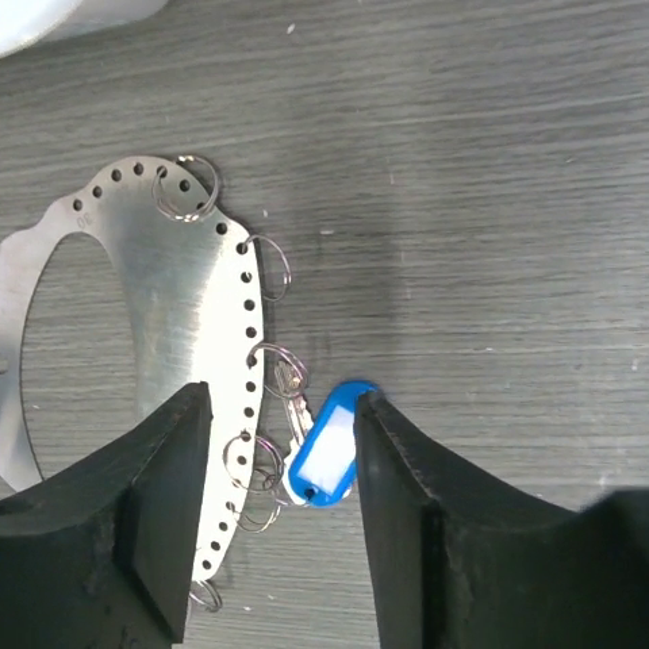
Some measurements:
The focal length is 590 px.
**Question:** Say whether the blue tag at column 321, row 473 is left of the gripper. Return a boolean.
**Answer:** False

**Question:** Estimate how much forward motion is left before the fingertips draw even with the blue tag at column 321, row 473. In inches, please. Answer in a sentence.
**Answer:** Counting only the direction the gripper points, the blue tag at column 321, row 473 is ahead of the jaw tips by 0.4 in.

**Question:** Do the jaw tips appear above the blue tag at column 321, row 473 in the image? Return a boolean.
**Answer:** True.

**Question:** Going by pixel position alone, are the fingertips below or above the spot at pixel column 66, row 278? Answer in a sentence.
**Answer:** In the image, the fingertips are below the spot at pixel column 66, row 278.

